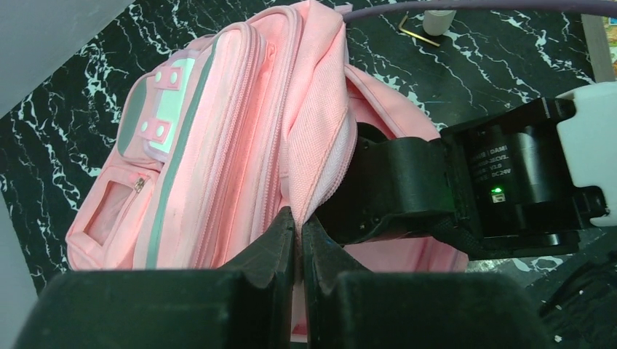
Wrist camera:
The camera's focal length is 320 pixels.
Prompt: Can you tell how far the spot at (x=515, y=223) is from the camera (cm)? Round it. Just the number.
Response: 16

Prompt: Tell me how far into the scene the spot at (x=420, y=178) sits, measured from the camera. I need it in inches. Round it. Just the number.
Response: 5

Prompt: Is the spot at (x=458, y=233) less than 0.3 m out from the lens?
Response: yes

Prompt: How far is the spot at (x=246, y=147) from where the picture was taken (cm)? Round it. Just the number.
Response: 17

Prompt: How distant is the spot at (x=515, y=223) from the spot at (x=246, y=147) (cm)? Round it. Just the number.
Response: 15

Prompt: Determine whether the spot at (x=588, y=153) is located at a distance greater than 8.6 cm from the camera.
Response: yes

